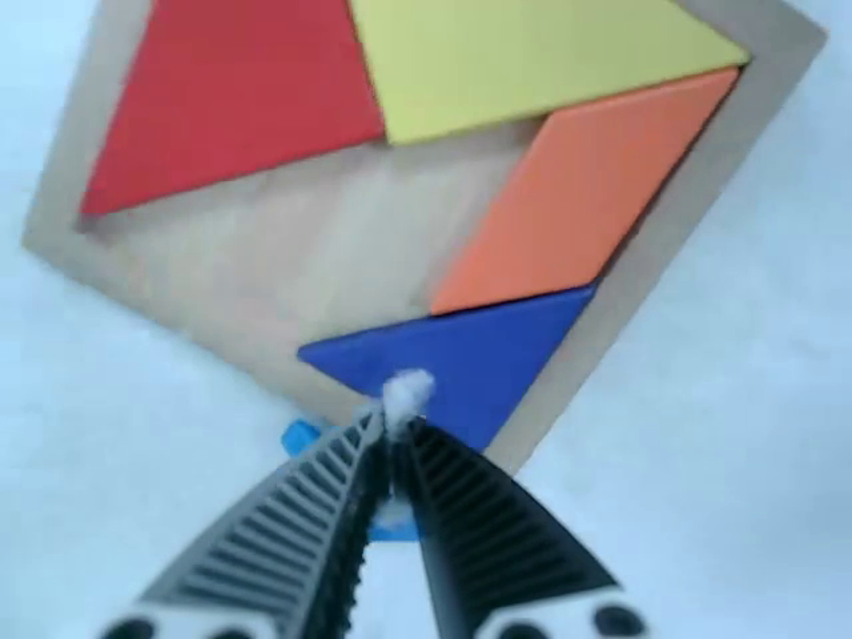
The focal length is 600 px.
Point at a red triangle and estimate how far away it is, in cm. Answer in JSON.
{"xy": [225, 95], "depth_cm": 12.2}
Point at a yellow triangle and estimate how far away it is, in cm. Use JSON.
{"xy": [533, 55], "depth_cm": 11.6}
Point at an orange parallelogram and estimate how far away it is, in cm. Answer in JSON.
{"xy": [586, 199], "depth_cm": 12.1}
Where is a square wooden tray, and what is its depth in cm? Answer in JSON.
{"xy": [305, 252], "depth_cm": 13.6}
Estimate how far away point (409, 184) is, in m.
0.130
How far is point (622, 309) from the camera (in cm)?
12.8
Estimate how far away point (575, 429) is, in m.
0.144
